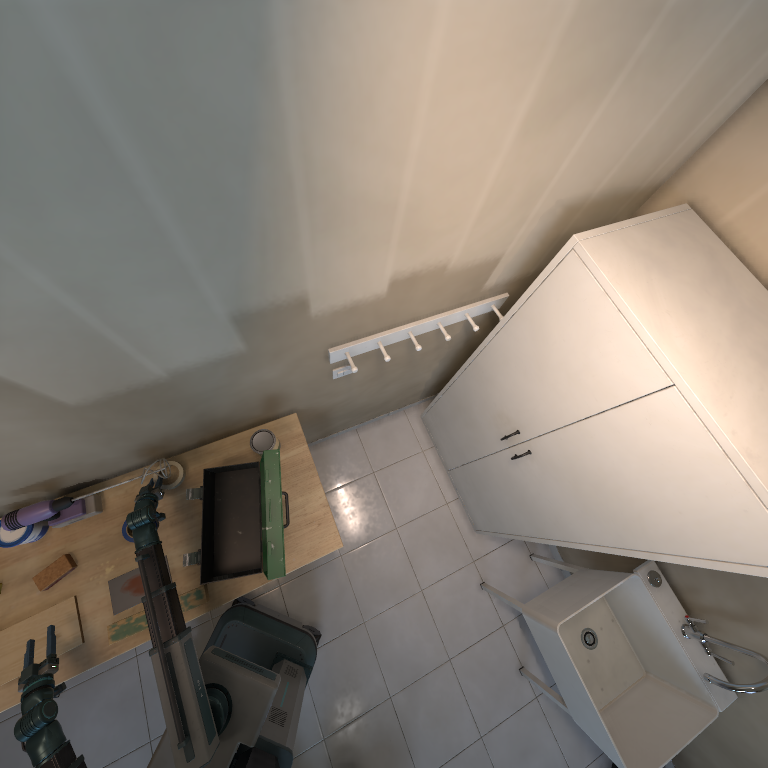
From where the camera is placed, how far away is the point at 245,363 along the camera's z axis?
981mm

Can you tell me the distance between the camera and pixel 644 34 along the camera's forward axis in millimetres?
553

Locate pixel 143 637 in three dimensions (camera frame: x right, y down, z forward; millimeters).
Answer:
(-857, 903, 1167)

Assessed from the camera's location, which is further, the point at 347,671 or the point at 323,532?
the point at 347,671

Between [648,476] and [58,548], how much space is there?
2.012 metres

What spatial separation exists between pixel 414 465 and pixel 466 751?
159.3 cm

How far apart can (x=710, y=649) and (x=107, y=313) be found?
2361 mm

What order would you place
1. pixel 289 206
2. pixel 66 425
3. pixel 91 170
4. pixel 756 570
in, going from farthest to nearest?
pixel 66 425
pixel 756 570
pixel 289 206
pixel 91 170

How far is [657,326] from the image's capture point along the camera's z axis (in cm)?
79.3

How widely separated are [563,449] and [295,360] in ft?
3.273

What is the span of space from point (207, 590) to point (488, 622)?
1750mm

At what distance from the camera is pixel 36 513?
1081 mm

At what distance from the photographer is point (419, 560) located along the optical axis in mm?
2170

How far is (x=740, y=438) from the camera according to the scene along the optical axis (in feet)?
2.320

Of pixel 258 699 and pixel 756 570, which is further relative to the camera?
pixel 258 699

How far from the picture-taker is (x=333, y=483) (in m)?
2.275

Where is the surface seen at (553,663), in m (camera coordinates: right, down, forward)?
(0.784, 1.293, 1.515)

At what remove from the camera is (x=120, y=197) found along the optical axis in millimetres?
453

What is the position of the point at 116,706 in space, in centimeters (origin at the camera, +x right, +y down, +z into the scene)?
(-141.2, 170.2, 172.9)

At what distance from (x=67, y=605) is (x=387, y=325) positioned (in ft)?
4.943

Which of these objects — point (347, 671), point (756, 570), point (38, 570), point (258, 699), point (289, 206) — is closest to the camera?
point (289, 206)

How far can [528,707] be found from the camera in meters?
1.958
